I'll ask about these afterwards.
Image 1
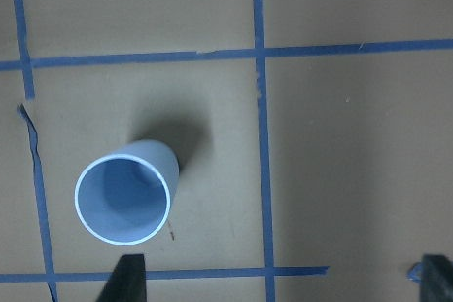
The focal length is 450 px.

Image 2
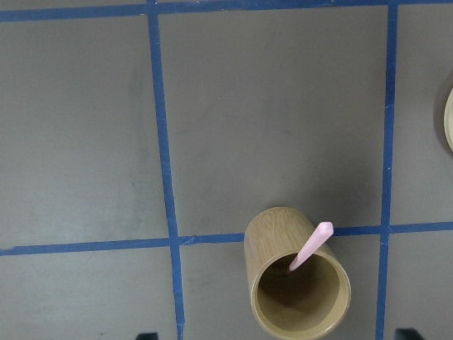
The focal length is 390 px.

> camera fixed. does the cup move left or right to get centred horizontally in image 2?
left
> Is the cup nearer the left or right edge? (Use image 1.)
left
